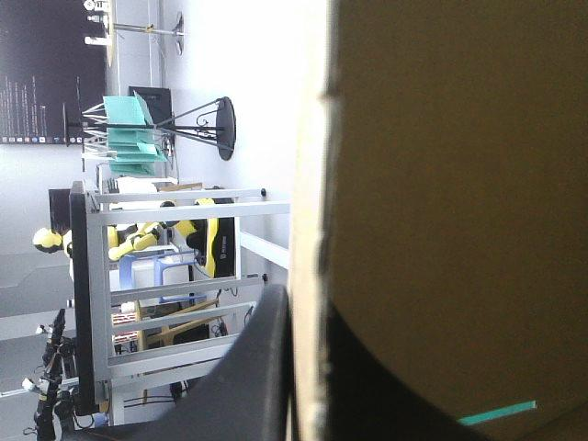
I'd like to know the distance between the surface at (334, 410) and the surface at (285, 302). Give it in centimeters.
About 4.0 cm.
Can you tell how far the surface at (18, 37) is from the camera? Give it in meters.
About 3.776 m.
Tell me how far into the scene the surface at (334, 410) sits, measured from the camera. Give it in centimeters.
About 6.5 cm.
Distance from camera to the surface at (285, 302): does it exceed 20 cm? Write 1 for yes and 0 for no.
0
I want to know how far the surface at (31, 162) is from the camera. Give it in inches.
About 160.9 in.
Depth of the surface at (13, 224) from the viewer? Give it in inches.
About 163.2 in.
